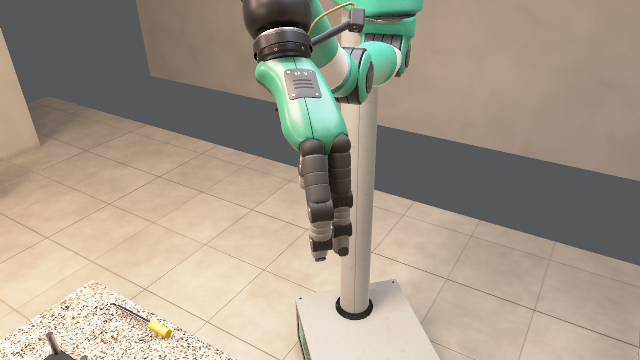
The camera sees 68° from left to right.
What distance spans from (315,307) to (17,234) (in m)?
2.147

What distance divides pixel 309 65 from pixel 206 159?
347.2 centimetres

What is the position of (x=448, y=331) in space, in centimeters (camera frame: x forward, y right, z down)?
(225.3, 60.9, 71.8)

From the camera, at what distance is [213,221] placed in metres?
3.085

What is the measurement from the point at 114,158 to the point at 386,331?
291.9 cm

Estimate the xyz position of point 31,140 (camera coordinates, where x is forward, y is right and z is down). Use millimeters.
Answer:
(4045, -2456, -336)

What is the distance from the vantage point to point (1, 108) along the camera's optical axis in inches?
148.80

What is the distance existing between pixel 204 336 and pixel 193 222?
0.989m

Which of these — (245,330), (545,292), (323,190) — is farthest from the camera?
(545,292)

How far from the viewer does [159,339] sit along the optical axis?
45.30 inches

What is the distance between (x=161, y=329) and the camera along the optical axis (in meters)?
1.149

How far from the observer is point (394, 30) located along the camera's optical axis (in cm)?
119.3

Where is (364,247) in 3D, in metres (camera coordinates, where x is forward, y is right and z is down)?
(1.776, 0.166, 0.252)

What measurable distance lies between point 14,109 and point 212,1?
2106 millimetres

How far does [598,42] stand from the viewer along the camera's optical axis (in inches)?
126.53

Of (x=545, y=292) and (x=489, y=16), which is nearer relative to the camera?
(x=545, y=292)

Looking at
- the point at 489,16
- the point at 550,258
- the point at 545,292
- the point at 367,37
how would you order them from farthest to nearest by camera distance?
the point at 489,16, the point at 550,258, the point at 545,292, the point at 367,37

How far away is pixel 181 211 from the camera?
319.5 cm

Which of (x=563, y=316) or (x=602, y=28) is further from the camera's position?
(x=602, y=28)

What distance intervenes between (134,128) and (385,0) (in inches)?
149.44

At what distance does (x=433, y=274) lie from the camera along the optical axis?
8.547ft

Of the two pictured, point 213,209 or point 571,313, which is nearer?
point 571,313

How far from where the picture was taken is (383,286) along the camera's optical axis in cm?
209.5
